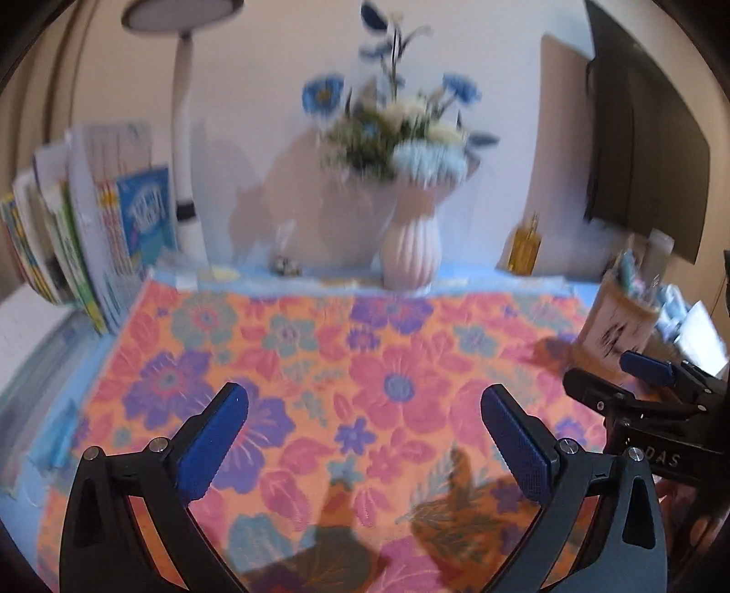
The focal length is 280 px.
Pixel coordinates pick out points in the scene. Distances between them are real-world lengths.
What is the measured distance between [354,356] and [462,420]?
129 millimetres

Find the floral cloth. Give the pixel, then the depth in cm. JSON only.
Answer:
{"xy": [347, 365], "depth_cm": 28.1}

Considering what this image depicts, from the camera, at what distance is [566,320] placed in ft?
1.210

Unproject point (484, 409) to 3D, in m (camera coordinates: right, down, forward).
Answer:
(0.051, 0.044, 0.104)

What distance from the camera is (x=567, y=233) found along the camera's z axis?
51.3 centimetres

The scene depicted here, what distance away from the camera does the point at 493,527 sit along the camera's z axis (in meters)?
0.135

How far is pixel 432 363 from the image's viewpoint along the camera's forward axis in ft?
0.947

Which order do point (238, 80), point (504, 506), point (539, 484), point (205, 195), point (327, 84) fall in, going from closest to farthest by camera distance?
1. point (539, 484)
2. point (504, 506)
3. point (327, 84)
4. point (238, 80)
5. point (205, 195)

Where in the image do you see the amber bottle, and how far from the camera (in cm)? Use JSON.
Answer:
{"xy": [525, 249], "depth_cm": 49.3}

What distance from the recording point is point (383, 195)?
446 mm

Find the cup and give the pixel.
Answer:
(616,329)

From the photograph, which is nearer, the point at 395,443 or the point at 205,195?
the point at 395,443

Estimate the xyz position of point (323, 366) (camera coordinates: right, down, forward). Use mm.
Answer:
(-39, 63, 277)

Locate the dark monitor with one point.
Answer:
(648, 137)

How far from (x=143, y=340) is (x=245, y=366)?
150mm

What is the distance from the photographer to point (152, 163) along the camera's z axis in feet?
1.068

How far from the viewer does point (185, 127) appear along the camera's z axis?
28.5 cm

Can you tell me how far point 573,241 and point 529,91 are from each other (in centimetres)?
36.7

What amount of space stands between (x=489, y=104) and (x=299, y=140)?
33.9 cm

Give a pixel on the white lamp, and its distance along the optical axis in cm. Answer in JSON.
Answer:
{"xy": [183, 137], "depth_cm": 29.2}

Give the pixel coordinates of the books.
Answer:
[82,237]

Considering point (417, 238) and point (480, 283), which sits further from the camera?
point (480, 283)

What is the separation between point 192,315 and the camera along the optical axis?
1.035 feet
